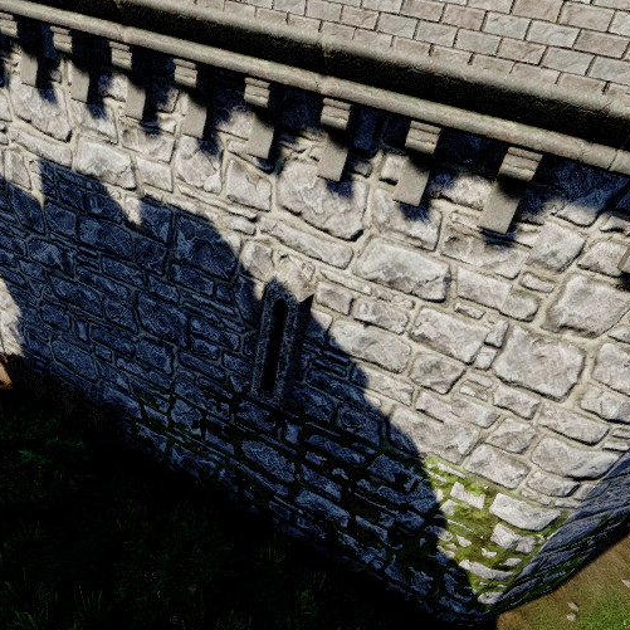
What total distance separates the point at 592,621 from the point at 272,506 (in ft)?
23.5

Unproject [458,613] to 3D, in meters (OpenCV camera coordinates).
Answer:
(2.70, 5.62, 7.17)

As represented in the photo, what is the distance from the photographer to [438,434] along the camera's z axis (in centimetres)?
591

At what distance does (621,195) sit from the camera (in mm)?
4029

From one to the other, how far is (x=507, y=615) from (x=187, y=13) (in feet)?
36.7

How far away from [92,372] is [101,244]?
323cm

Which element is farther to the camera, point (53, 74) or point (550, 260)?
point (53, 74)

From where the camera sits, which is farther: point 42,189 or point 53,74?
point 42,189

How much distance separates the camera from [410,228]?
500 cm

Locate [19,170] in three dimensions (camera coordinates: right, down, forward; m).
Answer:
(-5.25, -2.55, 7.48)

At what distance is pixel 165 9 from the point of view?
186 inches

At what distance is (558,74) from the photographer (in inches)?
139

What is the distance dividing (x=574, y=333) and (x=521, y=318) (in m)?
0.60

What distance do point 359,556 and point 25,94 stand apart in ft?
32.7

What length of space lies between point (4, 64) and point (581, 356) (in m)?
9.40

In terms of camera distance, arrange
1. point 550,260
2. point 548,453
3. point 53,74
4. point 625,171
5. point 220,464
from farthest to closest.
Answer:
point 220,464 → point 53,74 → point 548,453 → point 550,260 → point 625,171

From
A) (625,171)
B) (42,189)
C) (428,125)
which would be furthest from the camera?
(42,189)

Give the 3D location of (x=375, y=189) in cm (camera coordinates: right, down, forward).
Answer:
(75, -152, 501)

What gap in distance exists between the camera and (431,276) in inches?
201

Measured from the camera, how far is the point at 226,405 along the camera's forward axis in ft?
24.9

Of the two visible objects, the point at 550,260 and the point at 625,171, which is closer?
the point at 625,171

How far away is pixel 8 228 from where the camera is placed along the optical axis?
825 cm

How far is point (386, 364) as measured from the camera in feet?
19.1
